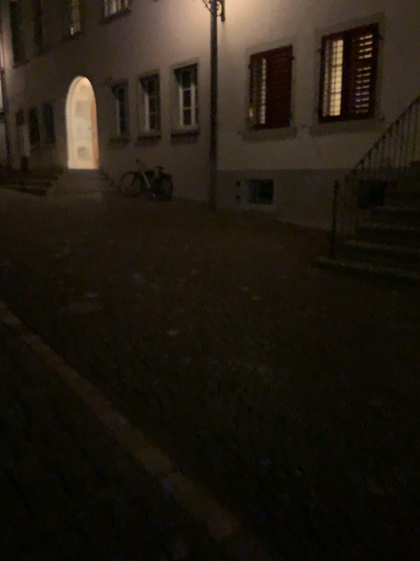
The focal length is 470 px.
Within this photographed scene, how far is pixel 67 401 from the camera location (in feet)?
8.94

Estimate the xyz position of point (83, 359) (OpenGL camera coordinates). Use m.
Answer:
(-0.87, -0.58, -3.25)

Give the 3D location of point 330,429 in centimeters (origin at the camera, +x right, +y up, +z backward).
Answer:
(67, -85, -259)

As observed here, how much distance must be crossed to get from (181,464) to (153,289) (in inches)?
108

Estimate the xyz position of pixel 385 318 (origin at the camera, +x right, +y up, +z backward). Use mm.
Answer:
(1605, -396, -4301)

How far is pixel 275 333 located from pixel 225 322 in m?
0.45

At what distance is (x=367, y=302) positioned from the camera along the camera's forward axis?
15.5ft

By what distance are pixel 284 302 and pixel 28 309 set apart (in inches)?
93.8

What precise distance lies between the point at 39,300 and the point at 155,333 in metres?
1.35

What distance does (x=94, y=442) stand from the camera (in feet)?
7.77

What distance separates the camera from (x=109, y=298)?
4.53 meters

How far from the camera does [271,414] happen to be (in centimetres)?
271

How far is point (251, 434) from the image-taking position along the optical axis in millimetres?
2523

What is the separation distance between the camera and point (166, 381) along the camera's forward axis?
3.03m

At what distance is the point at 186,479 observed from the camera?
214 centimetres

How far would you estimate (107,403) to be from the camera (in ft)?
8.96
